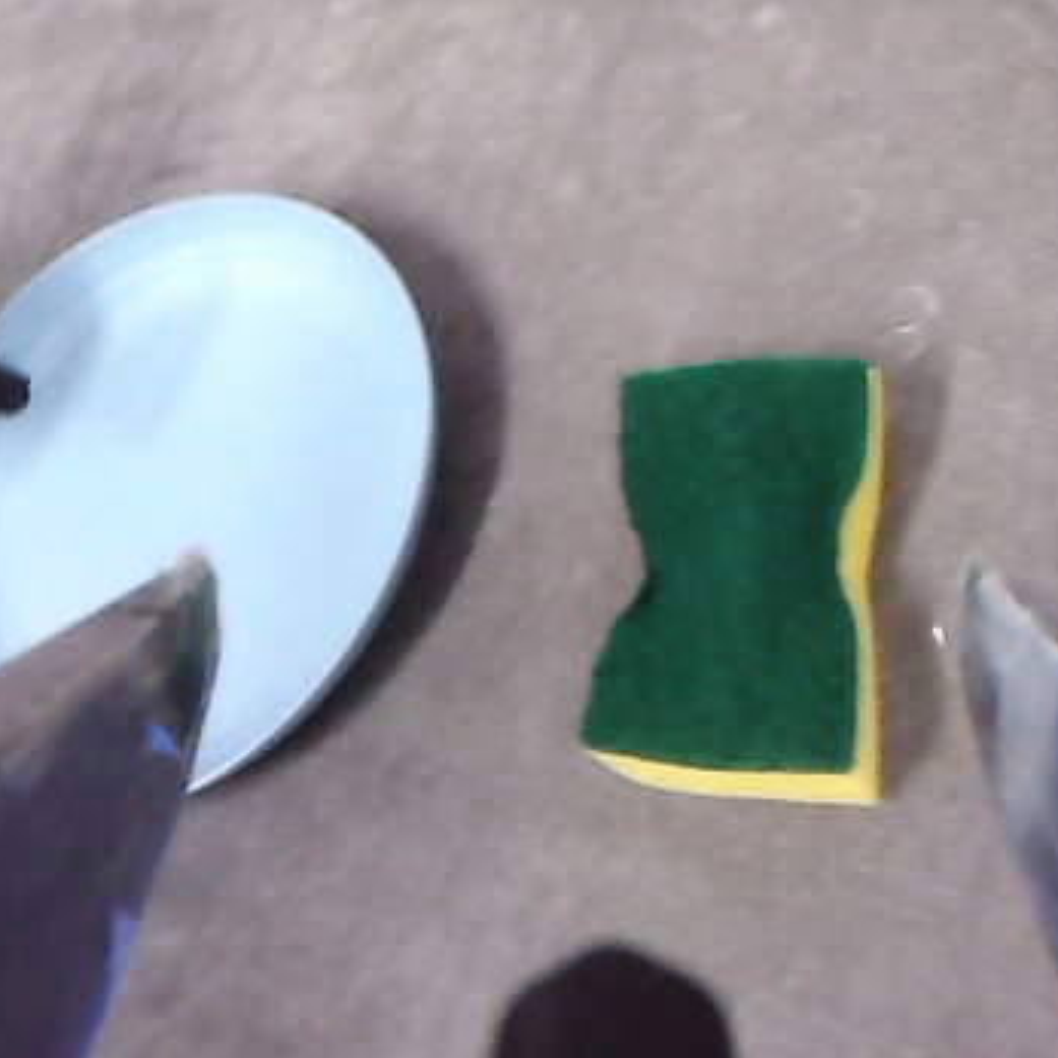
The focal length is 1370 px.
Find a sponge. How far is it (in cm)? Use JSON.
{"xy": [733, 687], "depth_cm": 31.4}
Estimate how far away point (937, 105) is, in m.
0.402
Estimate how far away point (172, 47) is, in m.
0.593
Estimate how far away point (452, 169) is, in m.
0.482
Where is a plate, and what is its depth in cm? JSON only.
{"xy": [224, 358], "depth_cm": 47.6}
